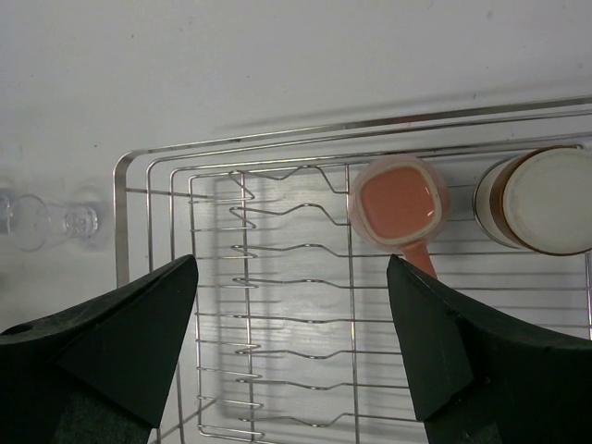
Prompt: When shrinking the frame from the left edge only, which survives the crop longest, the brown cup or the pink mug?
Response: The brown cup.

Prompt: To grab the brown cup from the side while staying clear of the pink mug, approach from its left or right side, camera's view?
Response: Right.

